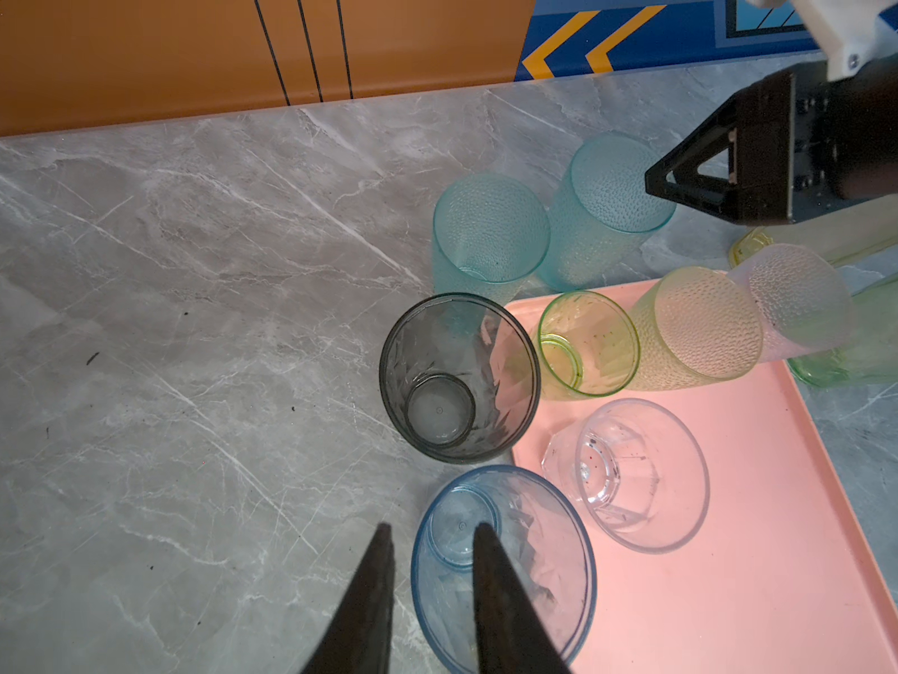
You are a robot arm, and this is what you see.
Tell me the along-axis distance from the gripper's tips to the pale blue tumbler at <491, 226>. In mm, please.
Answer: Roughly 190 mm.
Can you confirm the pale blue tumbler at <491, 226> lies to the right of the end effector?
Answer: yep
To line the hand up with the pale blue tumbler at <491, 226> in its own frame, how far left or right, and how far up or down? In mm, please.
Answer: It's 36 mm to the right and 33 mm up.
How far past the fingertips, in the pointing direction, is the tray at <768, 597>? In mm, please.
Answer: 113 mm along the approach axis.
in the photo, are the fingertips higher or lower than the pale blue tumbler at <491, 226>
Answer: The fingertips are lower in the photo.
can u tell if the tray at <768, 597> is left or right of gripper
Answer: The tray at <768, 597>? right.
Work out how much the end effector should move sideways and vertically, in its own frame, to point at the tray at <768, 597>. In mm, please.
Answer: The alignment correction needed for the tray at <768, 597> in the end effector's frame is 260 mm to the right and 220 mm down.
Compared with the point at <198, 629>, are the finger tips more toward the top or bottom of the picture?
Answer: The finger tips are nearer the top of the picture than the point at <198, 629>.
